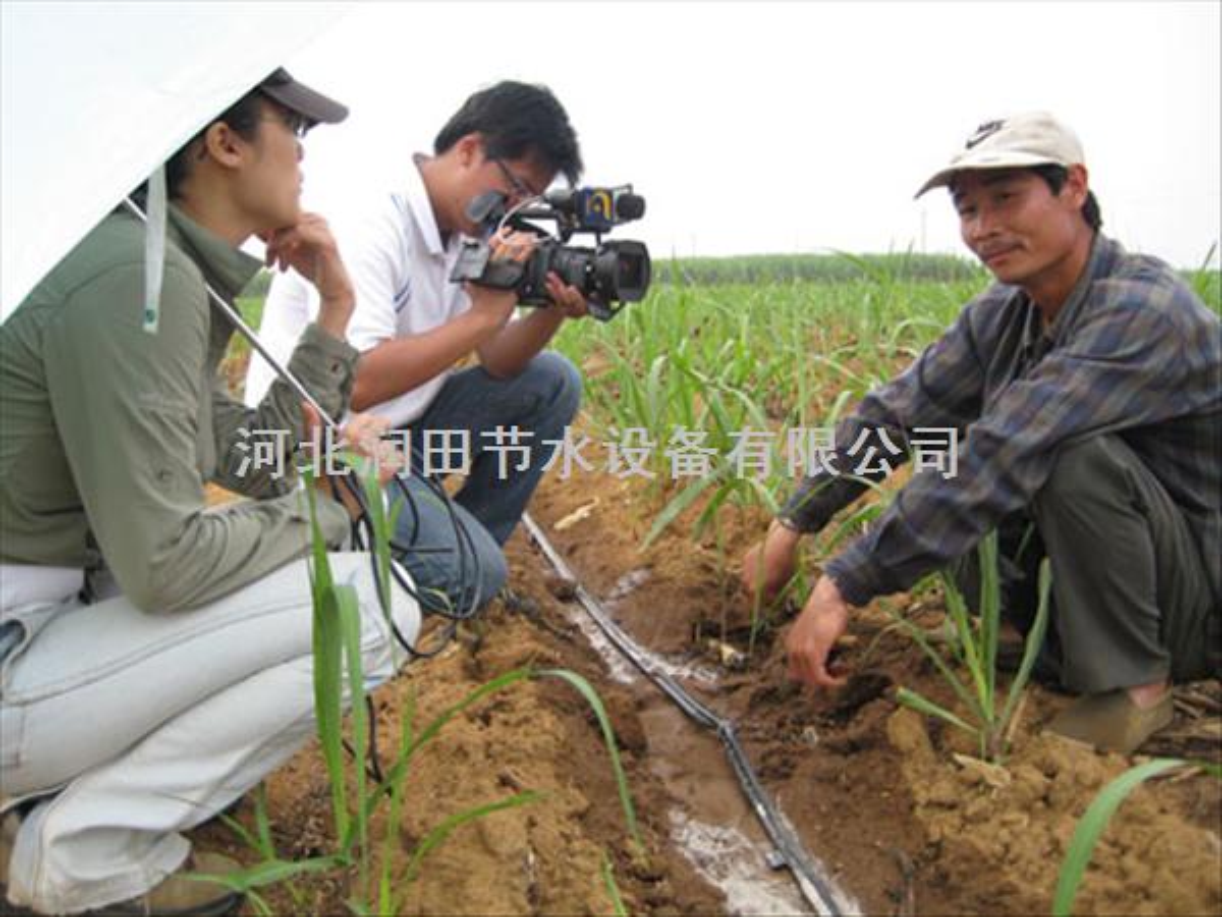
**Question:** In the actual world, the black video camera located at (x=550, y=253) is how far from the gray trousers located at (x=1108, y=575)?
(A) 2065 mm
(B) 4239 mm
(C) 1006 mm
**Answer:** (C)

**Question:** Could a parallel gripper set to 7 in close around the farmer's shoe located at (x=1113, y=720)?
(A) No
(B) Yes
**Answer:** (B)

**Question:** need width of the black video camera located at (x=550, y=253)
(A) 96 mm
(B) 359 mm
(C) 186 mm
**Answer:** (C)

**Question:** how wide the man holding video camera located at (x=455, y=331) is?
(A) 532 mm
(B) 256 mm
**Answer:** (A)

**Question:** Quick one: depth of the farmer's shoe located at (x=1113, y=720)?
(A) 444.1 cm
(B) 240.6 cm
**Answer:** (B)

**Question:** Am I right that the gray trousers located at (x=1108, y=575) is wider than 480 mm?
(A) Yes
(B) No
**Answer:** (B)

